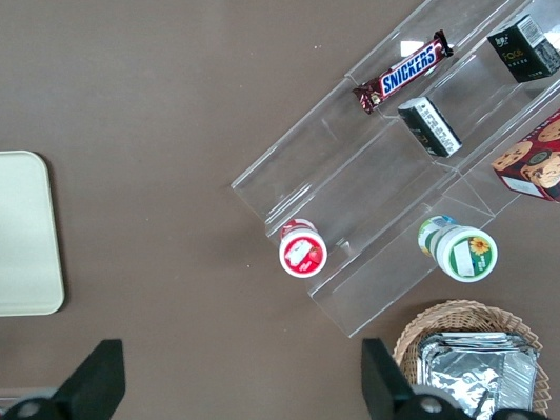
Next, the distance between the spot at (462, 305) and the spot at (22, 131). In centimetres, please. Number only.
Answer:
70.1
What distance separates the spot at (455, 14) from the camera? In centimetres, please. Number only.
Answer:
56.9
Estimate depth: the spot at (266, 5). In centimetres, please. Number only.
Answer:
57.4
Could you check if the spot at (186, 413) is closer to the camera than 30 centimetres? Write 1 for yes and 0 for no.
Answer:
0
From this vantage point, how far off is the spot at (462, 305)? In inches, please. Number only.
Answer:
25.0
